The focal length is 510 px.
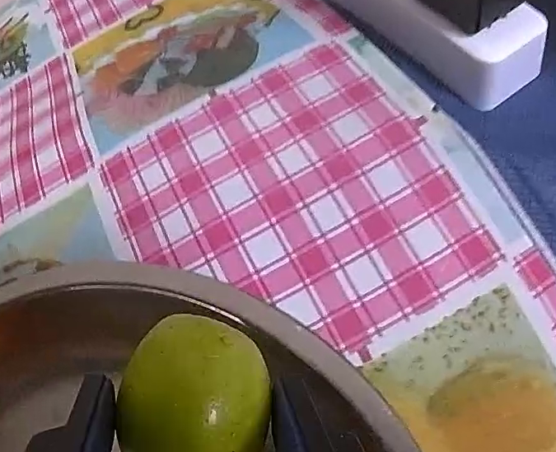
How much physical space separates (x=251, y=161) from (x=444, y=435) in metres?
0.123

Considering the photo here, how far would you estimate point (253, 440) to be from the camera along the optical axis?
109 millimetres

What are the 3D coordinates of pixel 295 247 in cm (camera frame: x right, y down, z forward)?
(0.6, 0.8, 18.2)

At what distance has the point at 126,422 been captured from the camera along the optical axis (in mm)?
107

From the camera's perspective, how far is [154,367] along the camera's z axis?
11.0 cm

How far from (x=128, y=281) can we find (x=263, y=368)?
0.062 metres

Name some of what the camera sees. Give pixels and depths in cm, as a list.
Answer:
- green fruit (193, 417): 10.3 cm

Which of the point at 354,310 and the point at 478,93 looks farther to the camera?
the point at 478,93

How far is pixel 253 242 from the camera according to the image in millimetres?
186

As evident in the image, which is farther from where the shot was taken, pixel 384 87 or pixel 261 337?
pixel 384 87

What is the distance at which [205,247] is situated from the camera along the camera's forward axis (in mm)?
188

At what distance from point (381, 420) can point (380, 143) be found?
0.107 meters

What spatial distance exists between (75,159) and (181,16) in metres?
0.112

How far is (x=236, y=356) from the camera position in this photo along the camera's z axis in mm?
113

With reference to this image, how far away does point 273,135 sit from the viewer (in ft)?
0.666

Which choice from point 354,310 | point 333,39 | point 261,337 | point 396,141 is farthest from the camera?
point 333,39

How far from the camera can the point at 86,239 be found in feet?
0.662

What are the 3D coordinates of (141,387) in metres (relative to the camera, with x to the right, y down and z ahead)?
(-0.031, 0.037, 0.108)
